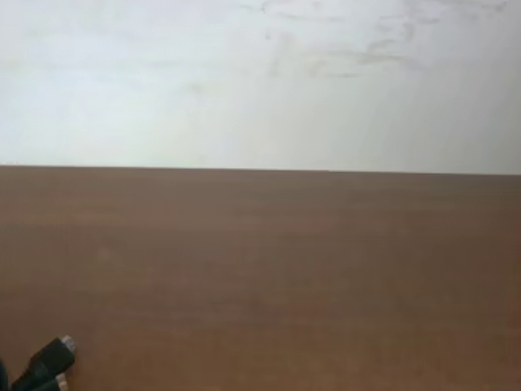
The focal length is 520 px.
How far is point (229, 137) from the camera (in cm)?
60.9
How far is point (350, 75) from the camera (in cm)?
56.3
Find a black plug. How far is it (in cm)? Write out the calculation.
Location: (53, 361)
Edge pixels: (31, 359), (66, 386)
Size in pixels = √((66 - 31)² + (386 - 359)²) = 44 px
Real size ≈ 2.9 cm
Depth = focal length × real size / size in pixels = 520 × 2.9 / 44 = 34.3 cm
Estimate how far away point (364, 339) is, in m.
0.365
